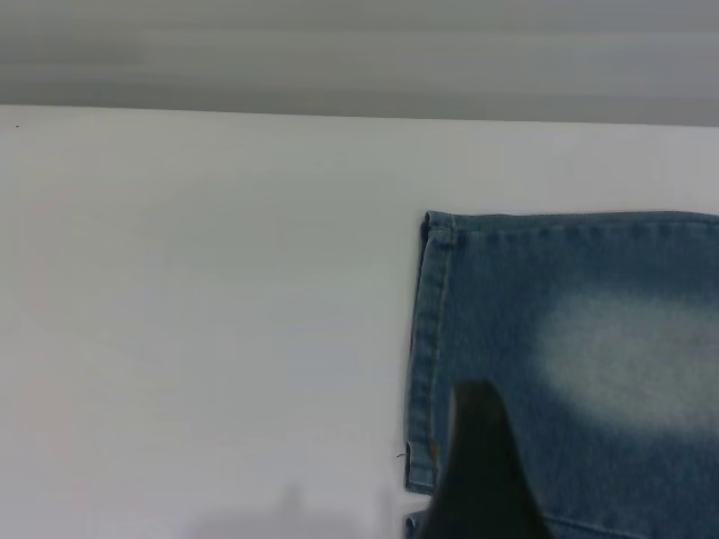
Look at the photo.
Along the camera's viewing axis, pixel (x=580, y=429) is 428 millimeters out.
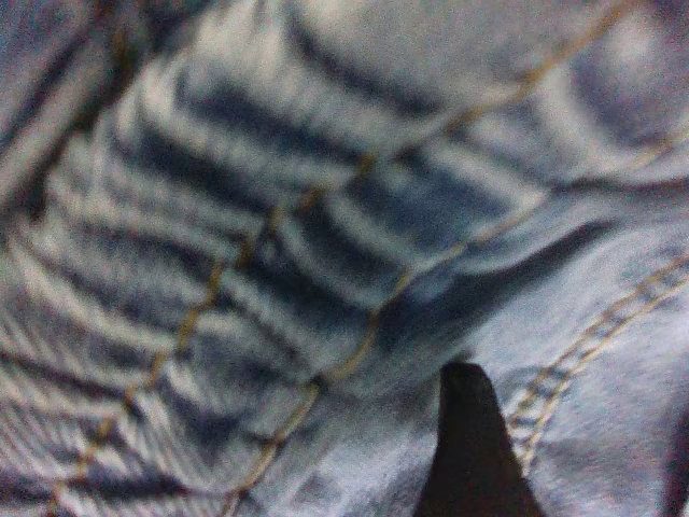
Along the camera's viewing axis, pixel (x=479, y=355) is 123 millimeters out.
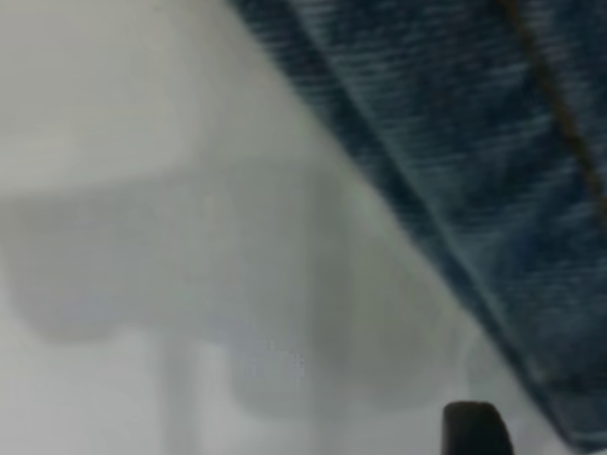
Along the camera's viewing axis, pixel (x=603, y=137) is 94 millimeters out.
